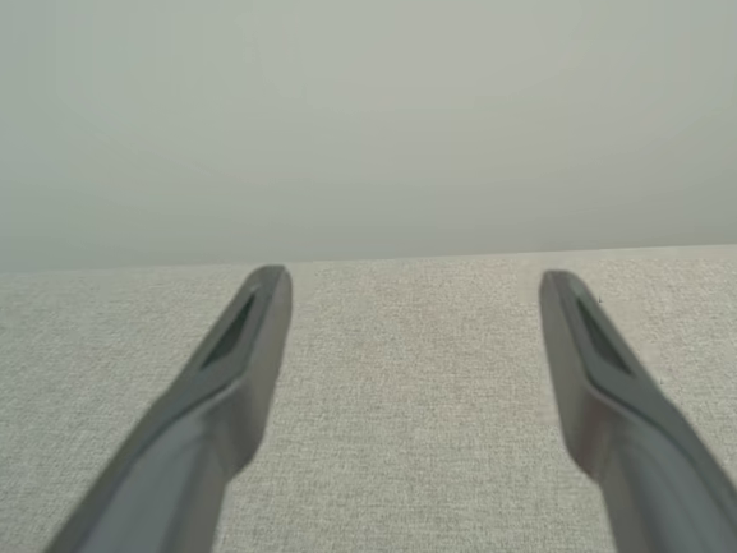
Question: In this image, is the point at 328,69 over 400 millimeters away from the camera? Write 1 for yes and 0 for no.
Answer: 1

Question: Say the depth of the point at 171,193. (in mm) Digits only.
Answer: 744

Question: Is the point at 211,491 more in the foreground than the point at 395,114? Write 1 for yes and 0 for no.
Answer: 1

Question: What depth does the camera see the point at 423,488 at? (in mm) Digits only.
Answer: 290

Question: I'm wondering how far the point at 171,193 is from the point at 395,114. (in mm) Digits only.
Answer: 287

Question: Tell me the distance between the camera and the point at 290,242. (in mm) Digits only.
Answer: 755

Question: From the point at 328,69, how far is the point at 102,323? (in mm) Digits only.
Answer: 340

